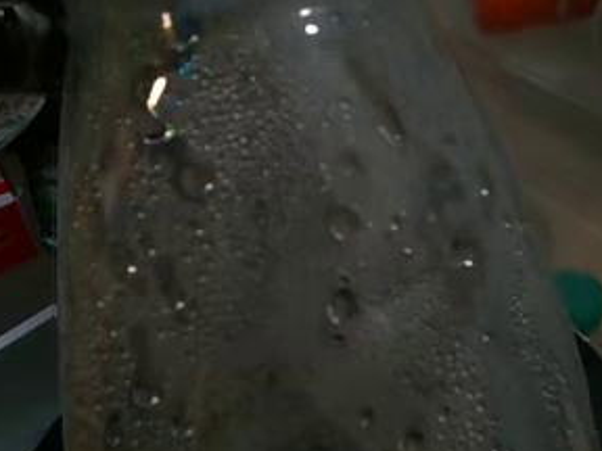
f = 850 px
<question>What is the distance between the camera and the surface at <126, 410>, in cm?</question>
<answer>About 6.9 centimetres.</answer>
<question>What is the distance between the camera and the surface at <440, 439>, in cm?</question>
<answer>About 6.8 centimetres.</answer>
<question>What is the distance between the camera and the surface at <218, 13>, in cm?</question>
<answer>About 6.4 centimetres.</answer>
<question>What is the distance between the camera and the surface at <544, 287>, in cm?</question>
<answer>About 7.2 centimetres.</answer>
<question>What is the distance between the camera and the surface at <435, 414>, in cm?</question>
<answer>About 6.8 centimetres.</answer>
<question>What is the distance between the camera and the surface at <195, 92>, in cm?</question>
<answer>About 6.6 centimetres.</answer>
